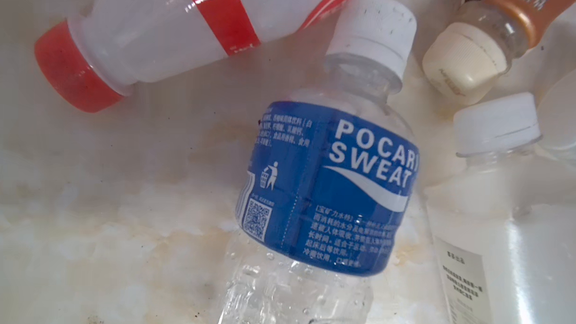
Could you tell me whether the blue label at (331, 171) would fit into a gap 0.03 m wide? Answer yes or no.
No.
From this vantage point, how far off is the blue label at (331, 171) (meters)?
Roughly 0.099 m.
